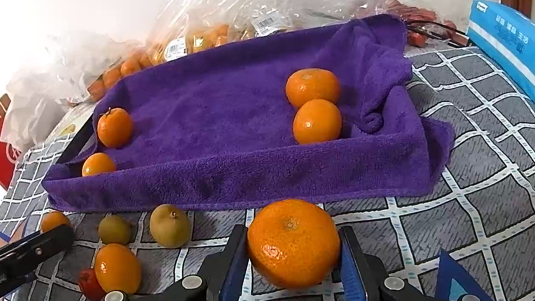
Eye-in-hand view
Question: Would the mandarin at pixel column 293, row 244 make it through a 21 mm-wide passage?
A. Yes
B. No
Answer: B.

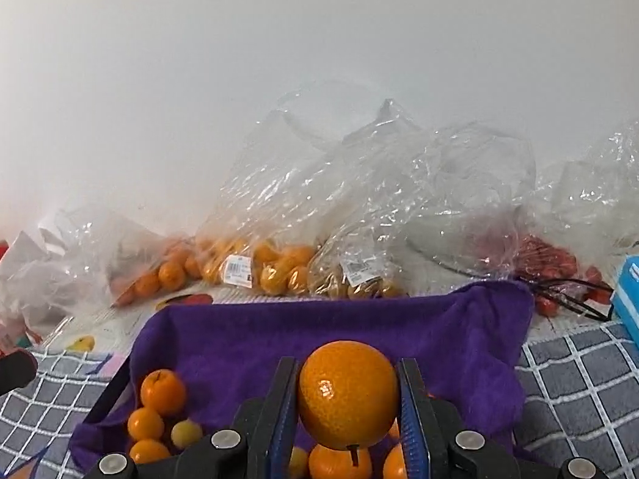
Question: Would the large orange at pixel column 349, row 385 make it through a 60 mm-wide passage?
A. Yes
B. No
Answer: A.

